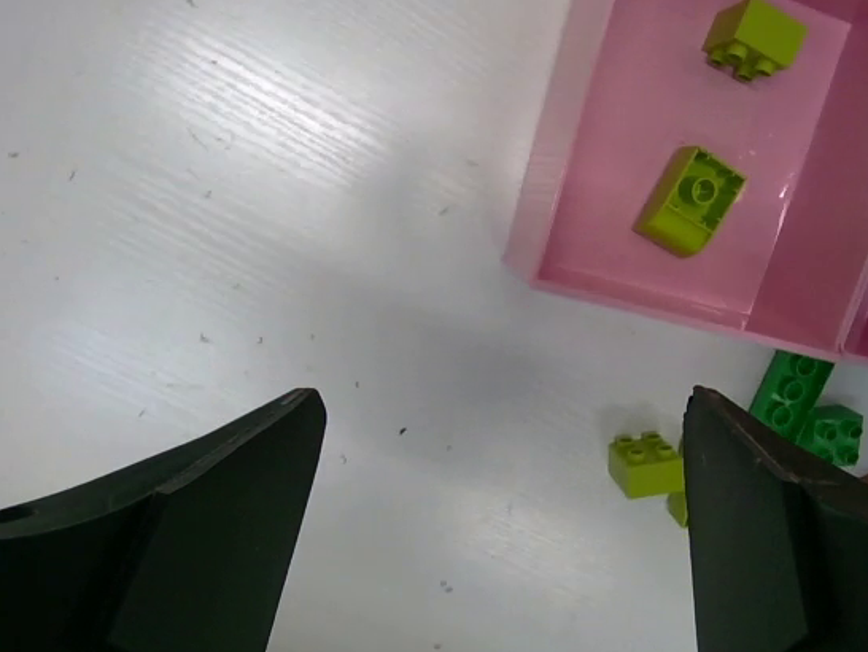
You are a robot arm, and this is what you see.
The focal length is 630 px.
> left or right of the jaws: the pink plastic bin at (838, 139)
My answer: right.
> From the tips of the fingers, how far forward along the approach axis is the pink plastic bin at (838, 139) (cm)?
Roughly 19.3 cm.
